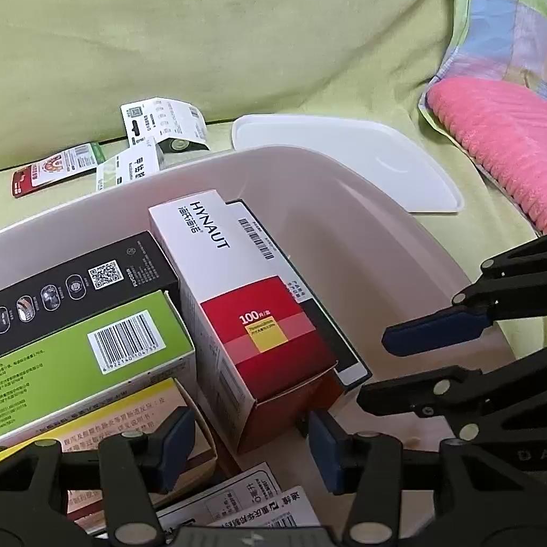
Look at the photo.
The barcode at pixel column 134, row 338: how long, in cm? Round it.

3

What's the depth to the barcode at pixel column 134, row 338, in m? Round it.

0.18

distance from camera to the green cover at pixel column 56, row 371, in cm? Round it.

16

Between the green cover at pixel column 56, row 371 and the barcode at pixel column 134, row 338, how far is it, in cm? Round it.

4

